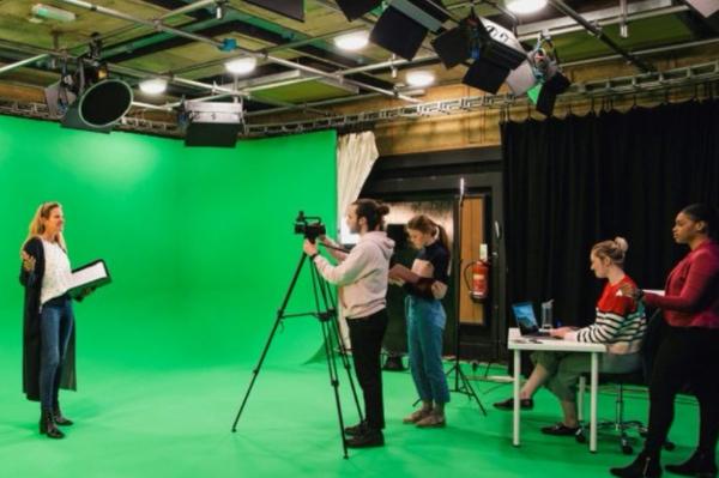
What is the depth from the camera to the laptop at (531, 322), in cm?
441.4
